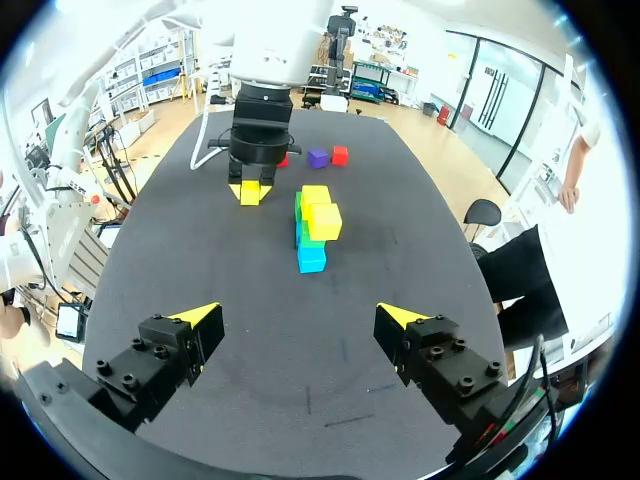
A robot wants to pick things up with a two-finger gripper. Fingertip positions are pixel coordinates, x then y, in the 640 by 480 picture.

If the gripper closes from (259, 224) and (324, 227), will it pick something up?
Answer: No

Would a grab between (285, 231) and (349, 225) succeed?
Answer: Yes

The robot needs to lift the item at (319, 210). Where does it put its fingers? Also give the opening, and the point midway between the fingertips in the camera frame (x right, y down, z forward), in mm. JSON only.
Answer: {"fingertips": [[283, 232], [347, 217]], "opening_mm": 82, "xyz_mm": [13, -10, 251]}

